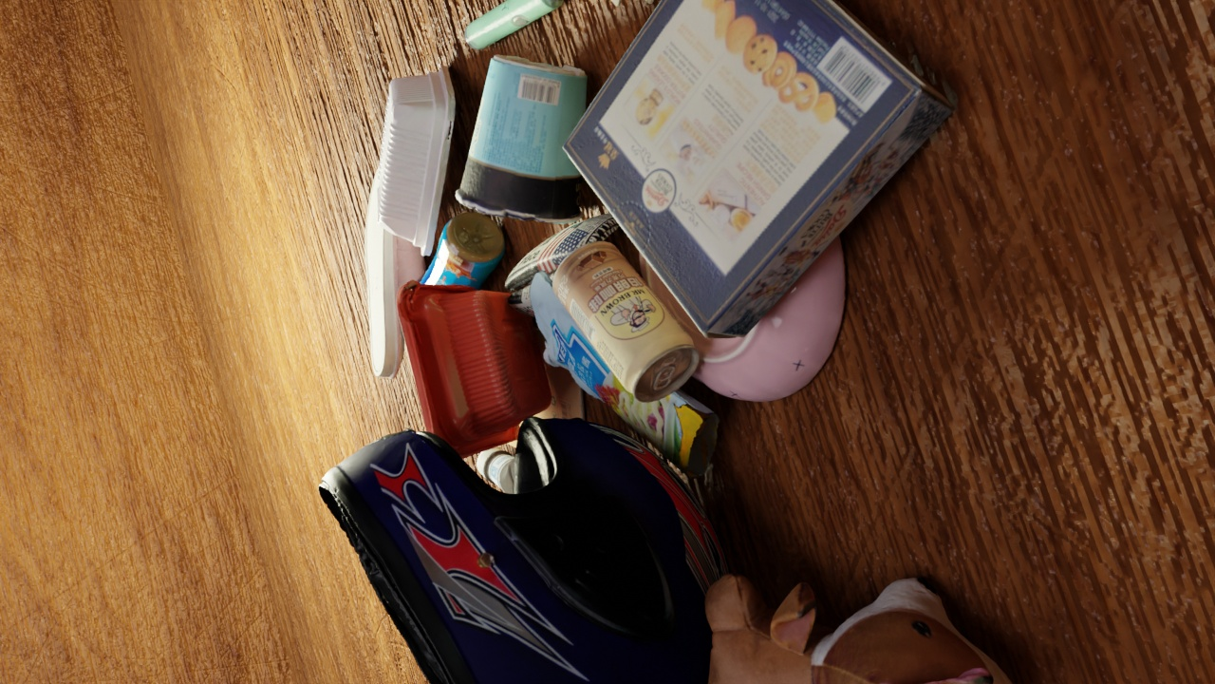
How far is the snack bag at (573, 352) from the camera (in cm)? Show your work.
Opposite edges: (522, 291), (714, 450)
Actual size ~ 20.1 cm
Size in pixels = sqrt((714 - 522)**2 + (450 - 291)**2) = 249 px
Focal length ~ 870 px
Distance = focal length * actual size / size in pixels = 870 * 20.1 / 249 = 70.2 cm
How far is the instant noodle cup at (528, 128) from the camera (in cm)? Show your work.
Opposite edges: (522, 58), (522, 219)
Actual size ~ 13.4 cm
Size in pixels = 219 - 58 = 161 px
Distance = focal length * actual size / size in pixels = 870 * 13.4 / 161 = 72.4 cm
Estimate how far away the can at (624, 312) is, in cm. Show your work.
Opposite edges: (570, 253), (677, 389)
Actual size ~ 12.4 cm
Size in pixels = sqrt((677 - 570)**2 + (389 - 253)**2) = 173 px
Distance = focal length * actual size / size in pixels = 870 * 12.4 / 173 = 62.4 cm
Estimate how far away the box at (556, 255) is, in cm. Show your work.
Opposite edges: (512, 303), (607, 214)
Actual size ~ 11.4 cm
Size in pixels = sqrt((607 - 512)**2 + (303 - 214)**2) = 130 px
Distance = focal length * actual size / size in pixels = 870 * 11.4 / 130 = 76.3 cm
